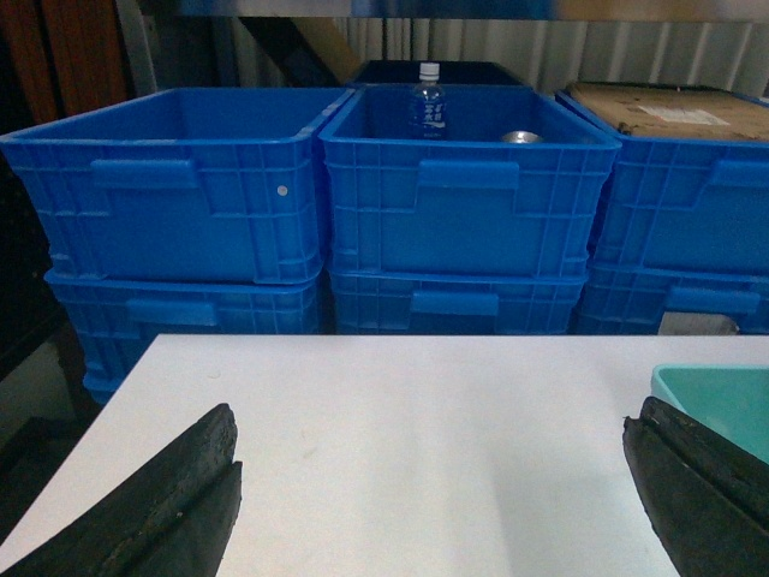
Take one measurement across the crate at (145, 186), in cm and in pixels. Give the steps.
Physical span ≈ 31.0 cm
Edge pixels: (25, 186), (327, 186)
Span in the image = 327 - 25 = 302 px
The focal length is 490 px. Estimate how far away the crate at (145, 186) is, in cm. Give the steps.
Depth = focal length * physical span / span in the image = 490 * 31.0 / 302 = 50.3 cm
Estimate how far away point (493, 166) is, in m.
0.496
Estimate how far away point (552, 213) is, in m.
0.538
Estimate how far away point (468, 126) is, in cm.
87.4
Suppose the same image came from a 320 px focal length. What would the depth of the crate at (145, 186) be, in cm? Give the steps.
Depth = focal length * physical span / span in the image = 320 * 31.0 / 302 = 32.8 cm
